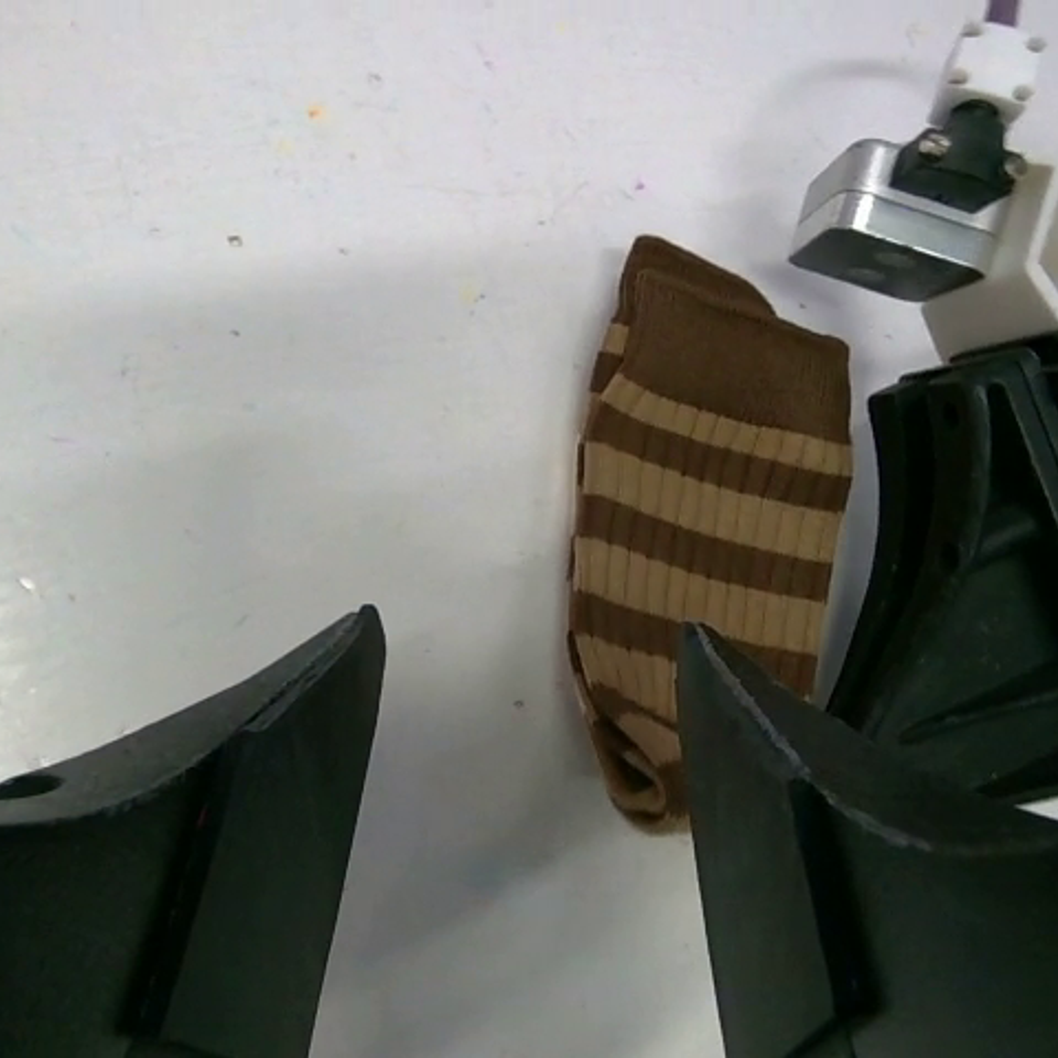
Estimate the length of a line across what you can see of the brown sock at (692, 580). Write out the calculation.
True span ≈ 14.7 cm
Endpoints: (648, 827), (747, 285)
Span in the image = sqrt((747 - 648)^2 + (827 - 285)^2) = 551 px
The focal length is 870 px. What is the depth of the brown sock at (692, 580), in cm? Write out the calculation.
Distance = focal length * true span / span in the image = 870 * 14.7 / 551 = 23.2 cm
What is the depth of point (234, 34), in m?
0.210
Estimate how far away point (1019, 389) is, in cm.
18.6
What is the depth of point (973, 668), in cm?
20.3
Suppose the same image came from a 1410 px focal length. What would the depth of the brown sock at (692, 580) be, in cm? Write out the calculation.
Distance = focal length * true span / span in the image = 1410 * 14.7 / 551 = 37.6 cm
